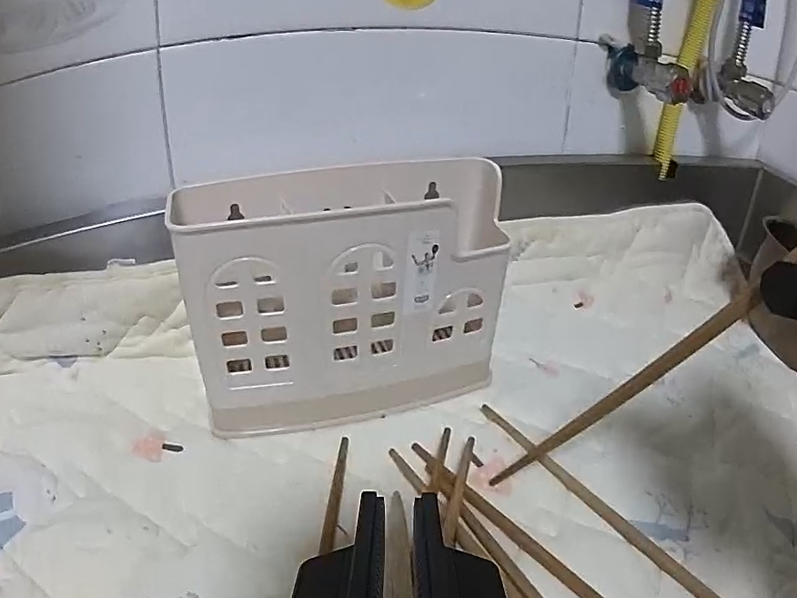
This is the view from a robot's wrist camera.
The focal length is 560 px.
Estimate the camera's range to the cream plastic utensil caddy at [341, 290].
The camera is 29 cm from the cream plastic utensil caddy at [341, 290].
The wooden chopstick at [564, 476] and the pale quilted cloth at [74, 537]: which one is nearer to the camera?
The pale quilted cloth, I think.
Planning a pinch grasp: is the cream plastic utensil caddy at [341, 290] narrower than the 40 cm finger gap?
Yes
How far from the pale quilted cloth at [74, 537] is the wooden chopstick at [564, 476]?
The distance is about 29 cm.
